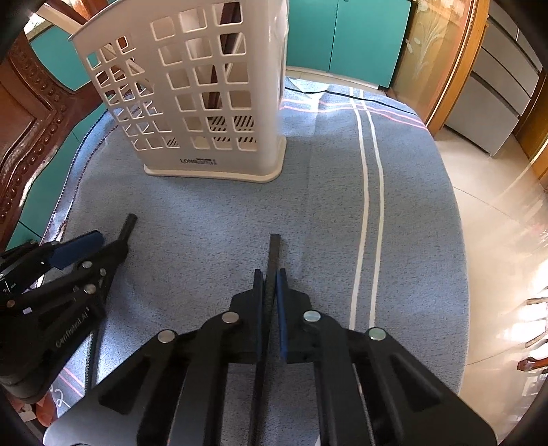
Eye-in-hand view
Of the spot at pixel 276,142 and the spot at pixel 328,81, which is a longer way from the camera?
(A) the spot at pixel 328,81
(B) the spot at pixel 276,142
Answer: A
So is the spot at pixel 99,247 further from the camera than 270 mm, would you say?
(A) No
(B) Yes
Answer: A
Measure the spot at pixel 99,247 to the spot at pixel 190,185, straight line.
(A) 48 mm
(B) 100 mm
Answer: B
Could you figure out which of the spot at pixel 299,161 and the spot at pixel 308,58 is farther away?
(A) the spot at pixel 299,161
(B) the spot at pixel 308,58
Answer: B
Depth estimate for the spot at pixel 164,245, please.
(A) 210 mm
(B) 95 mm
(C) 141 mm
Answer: C
